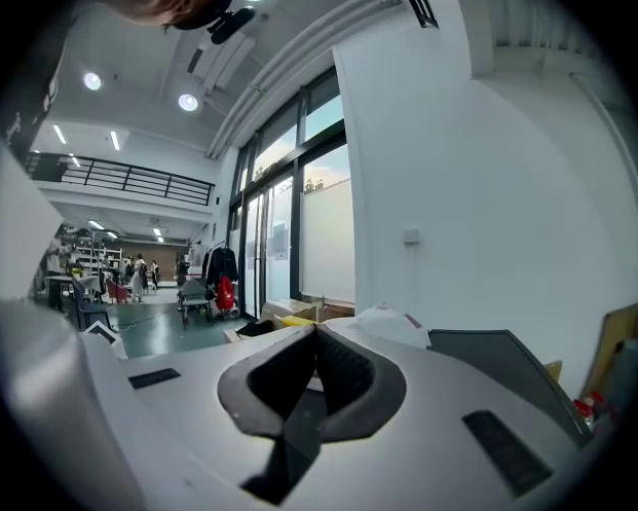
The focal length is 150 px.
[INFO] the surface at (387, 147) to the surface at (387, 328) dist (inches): 45.4
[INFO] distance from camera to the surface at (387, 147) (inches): 36.1
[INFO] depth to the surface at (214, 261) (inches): 99.3
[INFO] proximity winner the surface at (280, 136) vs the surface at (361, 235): surface at (361, 235)
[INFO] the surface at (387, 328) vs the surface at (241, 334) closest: surface at (387, 328)
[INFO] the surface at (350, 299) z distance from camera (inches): 56.7
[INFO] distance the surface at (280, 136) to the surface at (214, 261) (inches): 106.2
